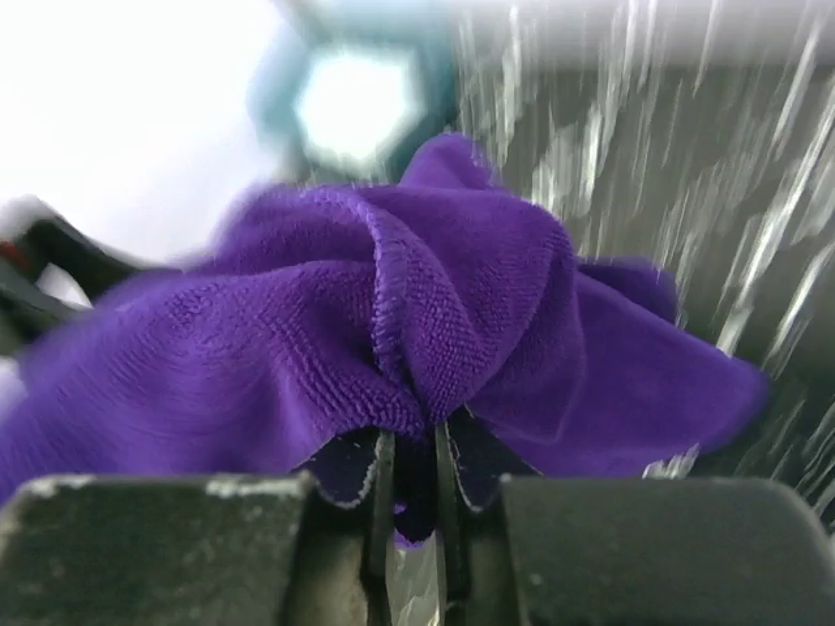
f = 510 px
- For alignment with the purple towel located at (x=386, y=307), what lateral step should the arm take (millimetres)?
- 6 millimeters to the left
